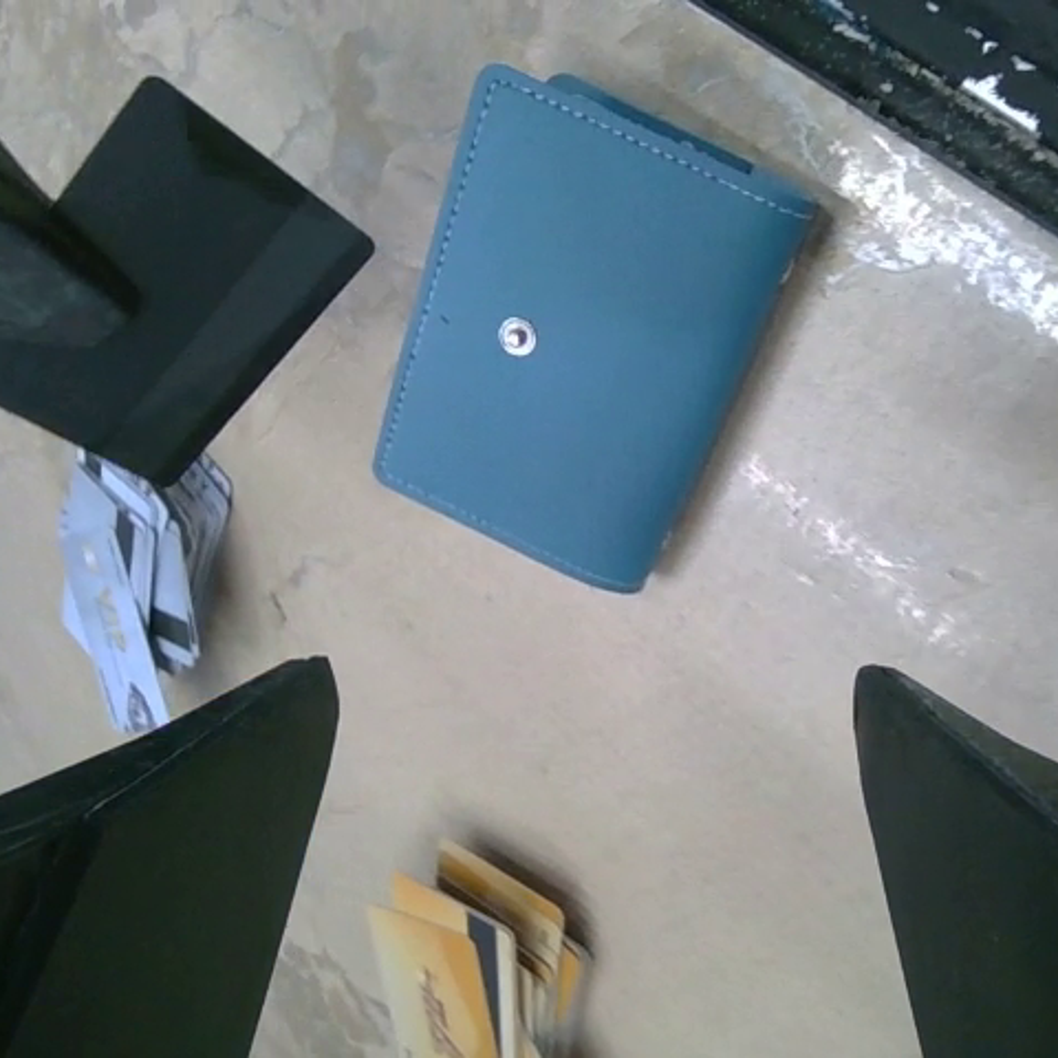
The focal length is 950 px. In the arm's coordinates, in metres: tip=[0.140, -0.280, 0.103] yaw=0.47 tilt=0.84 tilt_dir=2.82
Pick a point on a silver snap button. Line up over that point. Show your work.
Silver snap button: at (514, 331)
Spot straight below the gripper: (852, 557)
Offset right in the image ≈ -0.068 m
Offset up in the image ≈ 0.049 m
Image right, in the arm's axes = (cos(yaw), sin(yaw)) = (cos(0.47), sin(0.47)) = (0.892, 0.453)
Image up, in the arm's axes = (-sin(yaw), cos(yaw)) = (-0.453, 0.892)
Move = offset right × image right + offset up × image up = -0.068 × (0.892, 0.453) + 0.049 × (-0.453, 0.892) = (-0.083, 0.013) m
New position = tip + move = (0.140, -0.280) + (-0.083, 0.013) = (0.057, -0.267) m
Distance to move = √((-0.083)² + 0.013²) = 0.084 m
Lined up before the move (within 0.02 m)? 0.084 ≥ 0.02, so no
